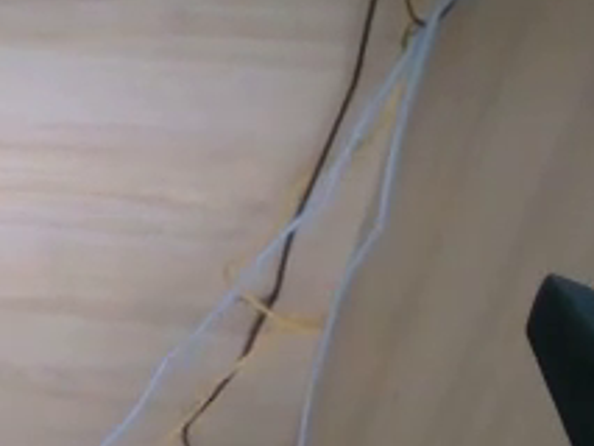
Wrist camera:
Seen from the camera, the surface at (x=386, y=121) lies at a depth of 87.6 centimeters.
The camera is separated from the surface at (x=338, y=229) by 96.5 centimeters.
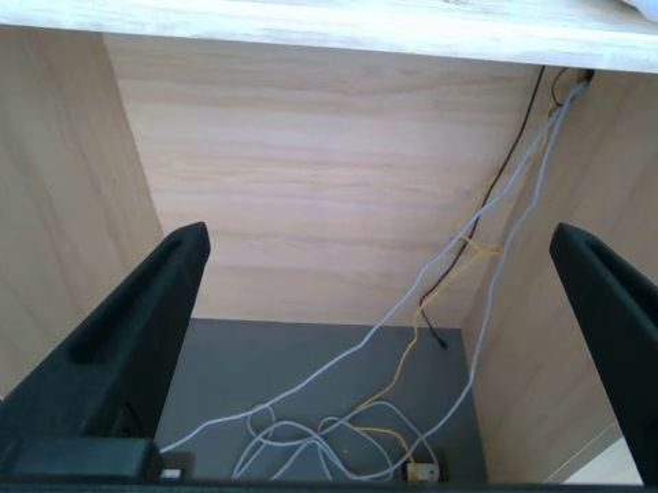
Seen from the camera, the surface at (x=261, y=459) lies at a depth of 101.1 centimeters.
The camera is separated from the surface at (x=551, y=99) by 75.6 centimeters.
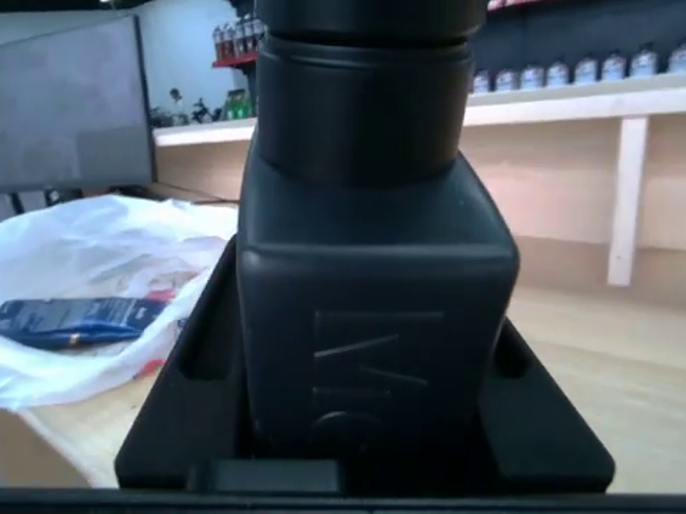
Seen from the camera, the surface at (x=109, y=334) lies at a depth of 47.9 centimeters.
The camera is separated from the surface at (x=232, y=339) by 8.7 centimeters.
